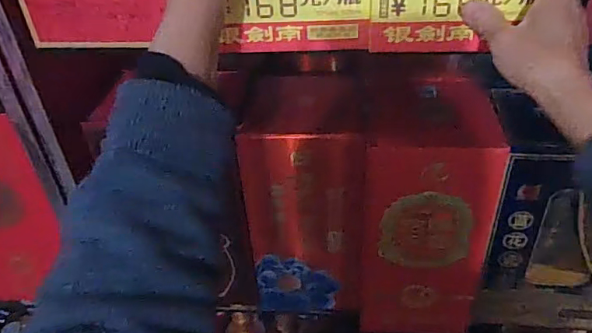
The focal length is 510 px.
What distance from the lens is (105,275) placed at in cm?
27.4

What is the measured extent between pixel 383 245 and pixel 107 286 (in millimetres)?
325

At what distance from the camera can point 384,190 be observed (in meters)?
0.489

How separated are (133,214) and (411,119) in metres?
0.314

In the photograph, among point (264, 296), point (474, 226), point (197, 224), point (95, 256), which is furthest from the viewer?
point (264, 296)

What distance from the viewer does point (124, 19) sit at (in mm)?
428

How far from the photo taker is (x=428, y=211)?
50.5cm

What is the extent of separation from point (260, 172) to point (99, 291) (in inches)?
11.09

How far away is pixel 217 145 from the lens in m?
0.322

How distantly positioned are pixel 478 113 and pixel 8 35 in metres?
0.442

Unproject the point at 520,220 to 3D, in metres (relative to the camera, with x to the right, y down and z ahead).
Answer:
(0.237, 0.057, 0.524)

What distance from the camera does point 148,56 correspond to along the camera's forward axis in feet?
1.036

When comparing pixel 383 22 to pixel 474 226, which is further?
pixel 474 226

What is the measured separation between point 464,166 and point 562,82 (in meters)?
0.147

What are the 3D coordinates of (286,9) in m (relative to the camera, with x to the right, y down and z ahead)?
(-0.007, -0.126, 0.408)

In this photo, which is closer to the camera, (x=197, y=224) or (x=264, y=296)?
(x=197, y=224)

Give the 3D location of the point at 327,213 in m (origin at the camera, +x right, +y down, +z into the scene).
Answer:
(0.036, 0.053, 0.564)

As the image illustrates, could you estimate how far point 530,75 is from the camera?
34.7 centimetres

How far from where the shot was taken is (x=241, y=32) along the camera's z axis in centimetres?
41.9

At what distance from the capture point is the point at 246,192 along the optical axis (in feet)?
1.847

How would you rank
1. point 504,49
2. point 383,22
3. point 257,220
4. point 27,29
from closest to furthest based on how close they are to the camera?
point 504,49 < point 383,22 < point 27,29 < point 257,220

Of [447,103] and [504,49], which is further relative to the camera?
[447,103]

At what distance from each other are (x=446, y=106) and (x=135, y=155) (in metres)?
0.335
